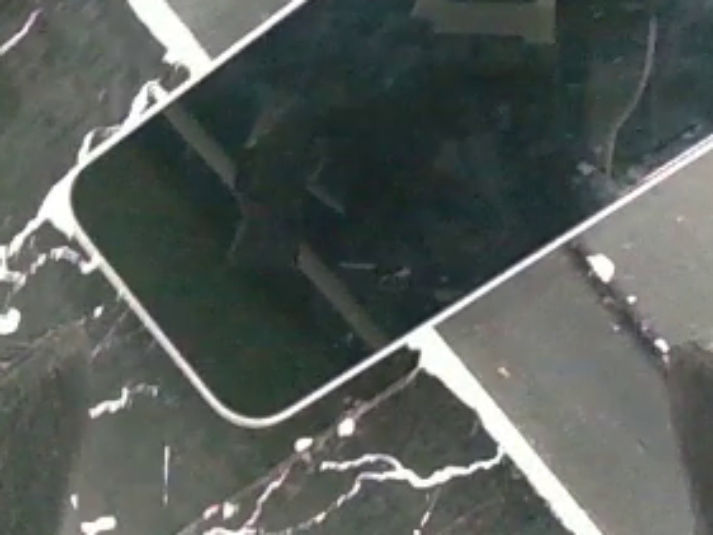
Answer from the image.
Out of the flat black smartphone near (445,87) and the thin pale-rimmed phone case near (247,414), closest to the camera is the flat black smartphone.
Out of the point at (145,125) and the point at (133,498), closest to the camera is the point at (145,125).
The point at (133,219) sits 21.5 cm from the camera.
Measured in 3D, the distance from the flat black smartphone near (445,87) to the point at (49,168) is 8.8 cm.
